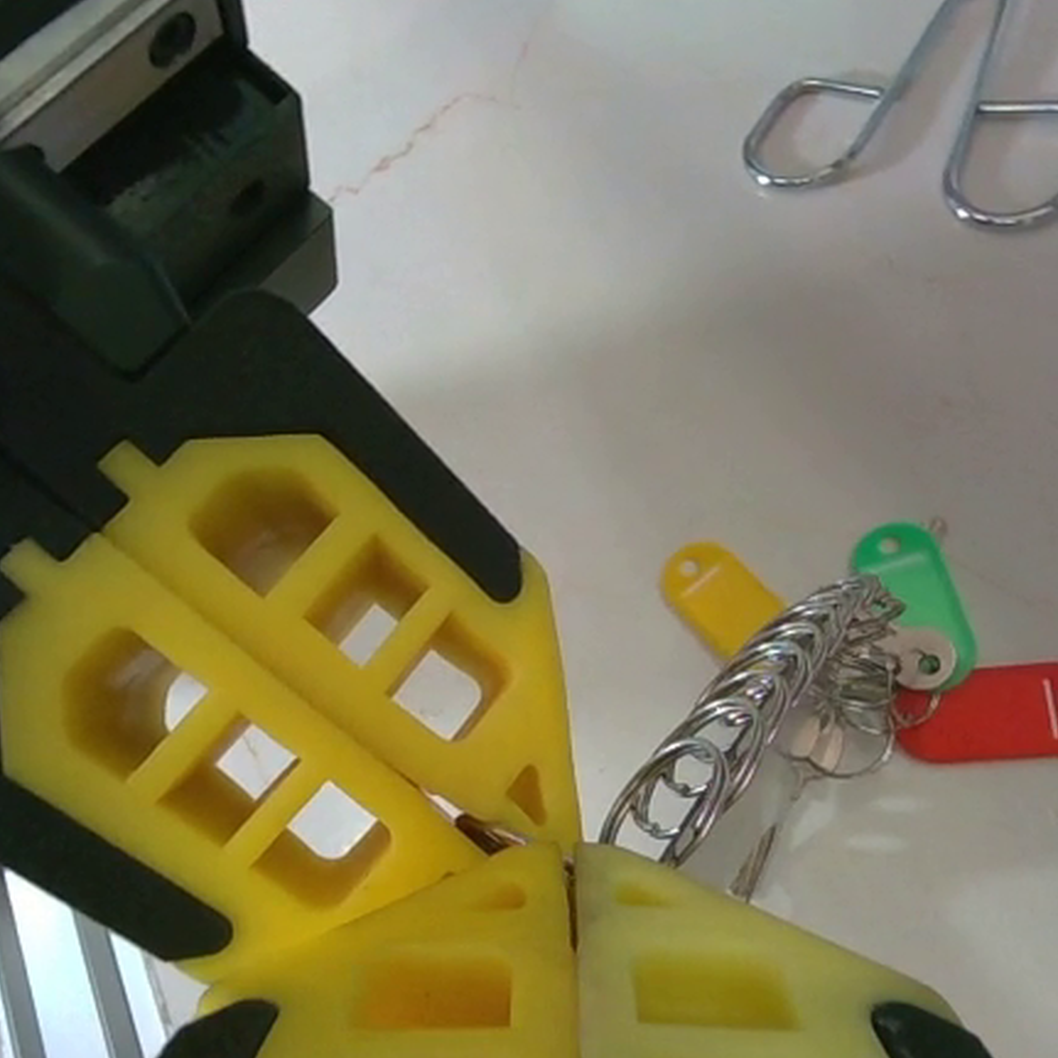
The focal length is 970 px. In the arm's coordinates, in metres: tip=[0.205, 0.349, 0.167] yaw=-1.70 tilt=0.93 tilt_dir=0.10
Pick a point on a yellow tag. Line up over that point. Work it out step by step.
Yellow tag: at (710, 590)
Going straight down, the gripper lands at: (761, 954)
Offset right in the image ~ -0.007 m
Offset up in the image ~ 0.093 m
Image right, in the arm's axes = (cos(yaw), sin(yaw)) = (cos(-1.70), sin(-1.70)) = (-0.129, -0.992)
Image up, in the arm's axes = (-sin(yaw), cos(yaw)) = (0.992, -0.129)
Move = offset right * image right + offset up * image up = -0.007 * (-0.129, -0.992) + 0.093 * (0.992, -0.129) = (0.093, -0.005) m
Target = tip + move = (0.205, 0.349) + (0.093, -0.005) = (0.298, 0.344) m
Distance to move = sqrt(0.093**2 + (-0.005)**2) = 0.093 m
Lined up to begin with (within 0.02 m)? 0.093 >= 0.02, so no
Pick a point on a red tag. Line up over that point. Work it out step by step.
Red tag: at (1034, 710)
Going straight down, the gripper lands at: (761, 954)
Offset right in the image ~ 0.069 m
Offset up in the image ~ 0.053 m
Image right, in the arm's axes = (cos(yaw), sin(yaw)) = (cos(-1.70), sin(-1.70)) = (-0.129, -0.992)
Image up, in the arm's axes = (-sin(yaw), cos(yaw)) = (0.992, -0.129)
Move = offset right * image right + offset up * image up = 0.069 * (-0.129, -0.992) + 0.053 * (0.992, -0.129) = (0.044, -0.075) m
Target = tip + move = (0.205, 0.349) + (0.044, -0.075) = (0.249, 0.274) m
Distance to move = sqrt(0.044**2 + (-0.075)**2) = 0.087 m
Lined up to begin with (within 0.02 m)? 0.087 >= 0.02, so no
